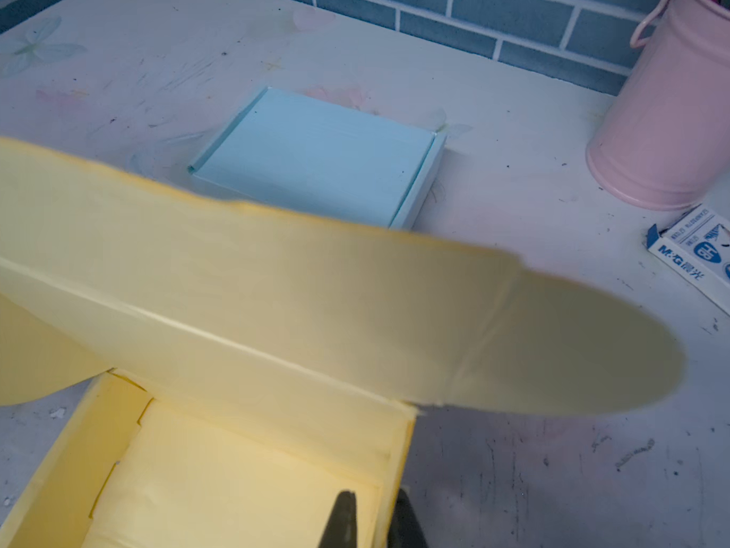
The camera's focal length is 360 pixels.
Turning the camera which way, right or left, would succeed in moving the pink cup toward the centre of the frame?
right
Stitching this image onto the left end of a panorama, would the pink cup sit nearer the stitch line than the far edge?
yes
